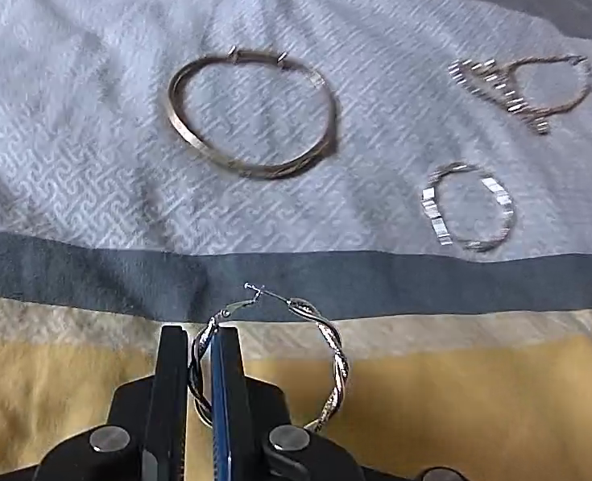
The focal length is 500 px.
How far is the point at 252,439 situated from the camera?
0.08 m

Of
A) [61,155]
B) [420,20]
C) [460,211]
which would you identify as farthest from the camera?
[420,20]

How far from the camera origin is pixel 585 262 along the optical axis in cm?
19.1

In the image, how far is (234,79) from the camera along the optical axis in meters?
0.21

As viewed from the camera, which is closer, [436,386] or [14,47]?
[436,386]

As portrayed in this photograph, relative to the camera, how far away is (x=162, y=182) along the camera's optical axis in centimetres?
17.4

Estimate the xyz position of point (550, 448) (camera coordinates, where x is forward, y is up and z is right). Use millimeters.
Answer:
(148, -72, 93)

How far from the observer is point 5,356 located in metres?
0.13

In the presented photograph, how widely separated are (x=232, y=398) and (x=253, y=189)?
10.2 cm

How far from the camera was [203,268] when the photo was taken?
0.16 meters

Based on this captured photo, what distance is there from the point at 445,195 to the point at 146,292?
0.400ft

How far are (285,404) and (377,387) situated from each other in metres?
0.06

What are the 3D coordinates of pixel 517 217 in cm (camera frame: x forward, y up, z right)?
(19.6, 0.8, 9.5)

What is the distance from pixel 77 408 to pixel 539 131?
0.774 feet

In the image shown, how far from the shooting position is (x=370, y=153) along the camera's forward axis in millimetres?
199

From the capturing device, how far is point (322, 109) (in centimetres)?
20.7

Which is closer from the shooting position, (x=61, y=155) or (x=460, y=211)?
(x=61, y=155)
